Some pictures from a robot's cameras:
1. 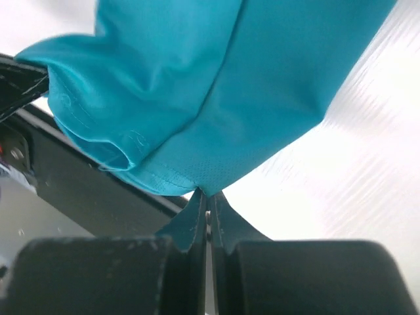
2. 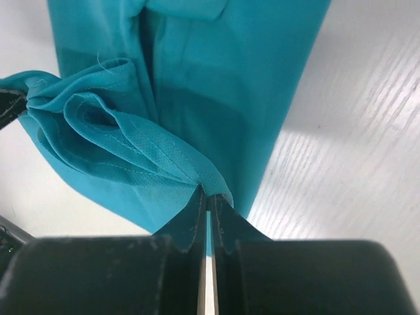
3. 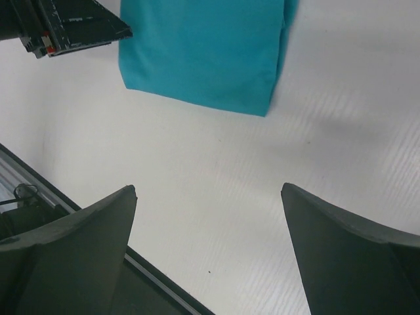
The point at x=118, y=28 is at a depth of 289 millimeters.
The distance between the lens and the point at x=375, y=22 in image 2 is 136 millimeters.
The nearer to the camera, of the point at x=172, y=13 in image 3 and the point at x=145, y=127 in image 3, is the point at x=172, y=13 in image 3.
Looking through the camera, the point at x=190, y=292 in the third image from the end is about 56 millimeters away.
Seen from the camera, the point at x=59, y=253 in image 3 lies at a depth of 75 millimeters.
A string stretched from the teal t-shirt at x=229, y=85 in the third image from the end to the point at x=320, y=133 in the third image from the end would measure 77 millimeters.
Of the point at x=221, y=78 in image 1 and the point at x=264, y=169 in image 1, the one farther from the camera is the point at x=264, y=169 in image 1.
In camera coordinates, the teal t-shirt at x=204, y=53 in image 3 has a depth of 297 millimeters.
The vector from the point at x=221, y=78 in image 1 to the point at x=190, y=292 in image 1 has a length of 160 millimeters.
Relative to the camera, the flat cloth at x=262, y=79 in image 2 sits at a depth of 167 millimeters.
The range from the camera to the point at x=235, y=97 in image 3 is 282 millimeters.
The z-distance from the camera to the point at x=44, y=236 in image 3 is 78 millimeters.
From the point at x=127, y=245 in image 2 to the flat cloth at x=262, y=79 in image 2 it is 155 millimeters.
